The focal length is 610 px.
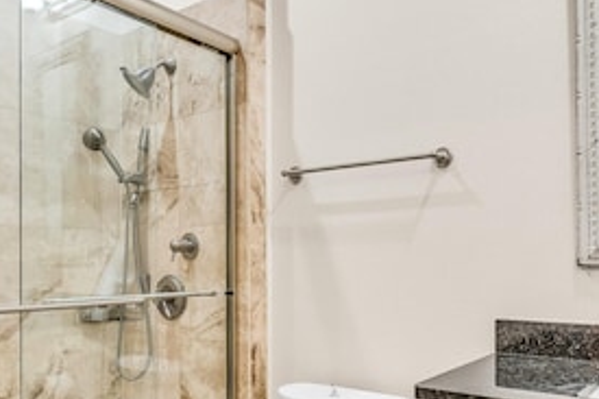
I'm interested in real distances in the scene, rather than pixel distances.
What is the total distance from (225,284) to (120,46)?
0.84 m

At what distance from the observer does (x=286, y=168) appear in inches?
85.2

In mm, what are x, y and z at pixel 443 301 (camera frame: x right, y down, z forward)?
(424, 303, 1743)

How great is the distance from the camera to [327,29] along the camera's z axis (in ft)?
6.90

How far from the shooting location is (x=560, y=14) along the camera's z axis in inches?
63.2

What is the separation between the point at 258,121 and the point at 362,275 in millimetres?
655

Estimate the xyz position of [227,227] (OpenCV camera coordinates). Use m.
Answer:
(-0.24, 0.11, 2.16)

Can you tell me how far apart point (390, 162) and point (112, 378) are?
1176 mm

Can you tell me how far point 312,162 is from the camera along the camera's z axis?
2.10m

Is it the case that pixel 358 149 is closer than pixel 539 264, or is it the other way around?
pixel 539 264

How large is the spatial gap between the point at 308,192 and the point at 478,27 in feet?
2.42

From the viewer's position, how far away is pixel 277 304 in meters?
2.14

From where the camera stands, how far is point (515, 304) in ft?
5.26

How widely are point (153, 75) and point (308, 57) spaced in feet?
1.70

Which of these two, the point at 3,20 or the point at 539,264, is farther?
the point at 3,20

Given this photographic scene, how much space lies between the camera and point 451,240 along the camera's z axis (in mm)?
1741

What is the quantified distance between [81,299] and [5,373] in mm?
405

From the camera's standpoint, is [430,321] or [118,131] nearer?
[430,321]

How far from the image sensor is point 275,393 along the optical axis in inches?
83.0

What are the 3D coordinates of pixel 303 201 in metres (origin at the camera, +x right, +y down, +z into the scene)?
(0.02, 0.02, 2.10)

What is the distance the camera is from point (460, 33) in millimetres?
1788
